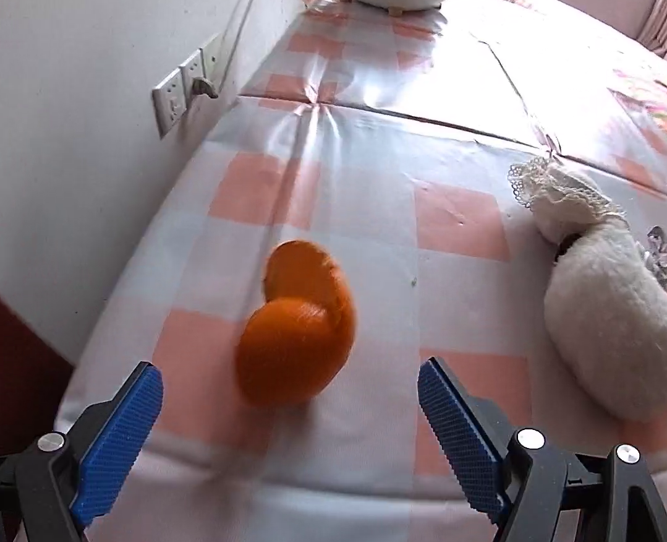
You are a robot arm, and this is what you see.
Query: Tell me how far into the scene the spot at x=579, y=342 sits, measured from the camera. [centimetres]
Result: 14
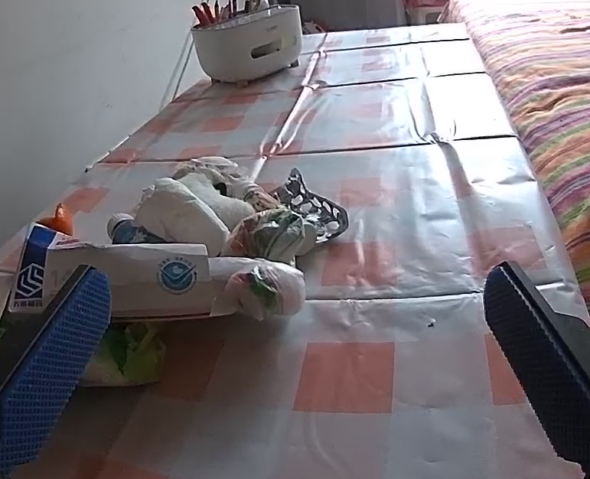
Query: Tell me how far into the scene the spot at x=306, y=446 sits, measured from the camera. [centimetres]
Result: 24
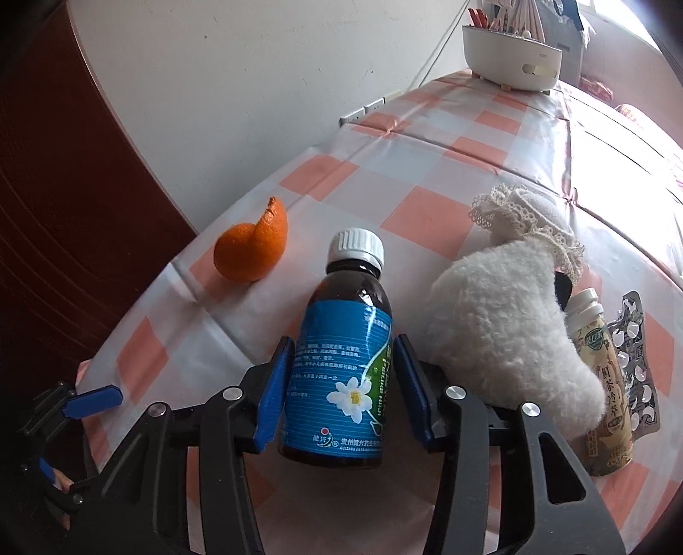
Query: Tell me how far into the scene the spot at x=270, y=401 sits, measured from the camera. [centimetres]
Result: 8
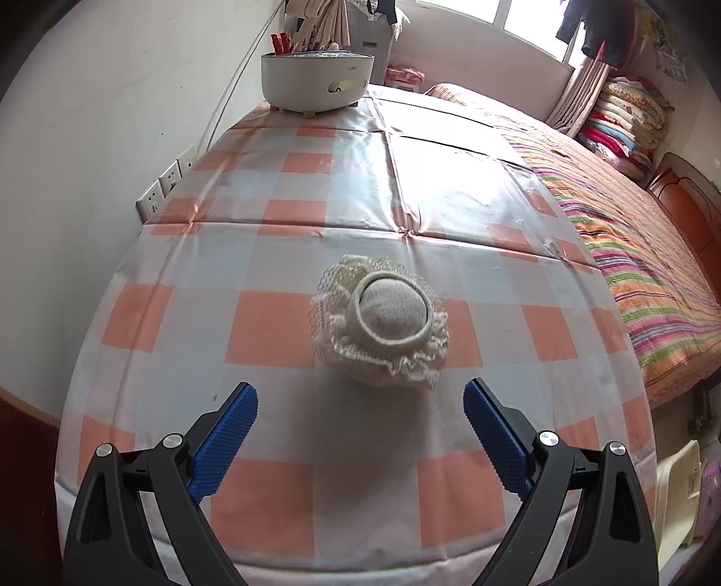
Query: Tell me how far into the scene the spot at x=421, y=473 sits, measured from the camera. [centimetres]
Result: 13
